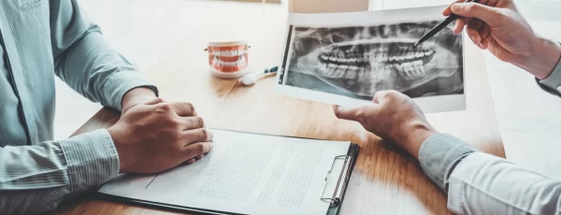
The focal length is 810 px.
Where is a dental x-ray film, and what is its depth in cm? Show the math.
Pixel: (372, 59)
Endpoints: (284, 53), (462, 63)
Span in the image = sqrt((462 - 284)^2 + (63 - 53)^2) = 178 px
Actual span ≈ 32.0 cm
Depth = focal length * actual span / span in the image = 810 * 32.0 / 178 = 145.6 cm
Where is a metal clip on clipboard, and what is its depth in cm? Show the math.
Pixel: (339, 182)
Endpoints: (329, 206), (347, 155)
Span in the image = sqrt((347 - 329)^2 + (206 - 155)^2) = 54 px
Actual span ≈ 8.0 cm
Depth = focal length * actual span / span in the image = 810 * 8.0 / 54 = 120.0 cm
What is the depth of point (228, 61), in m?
1.61
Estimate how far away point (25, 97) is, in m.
1.40
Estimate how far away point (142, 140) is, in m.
1.28
